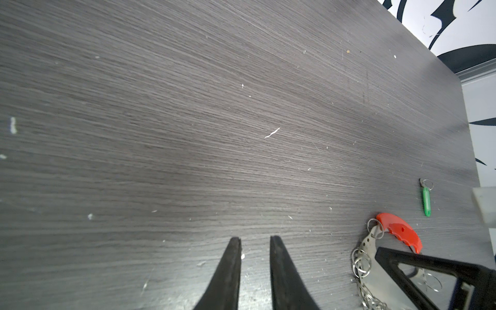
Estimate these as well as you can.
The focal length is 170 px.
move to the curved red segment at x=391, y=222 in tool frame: Right 8.0 inches, down 4.6 inches and forward 4.7 inches
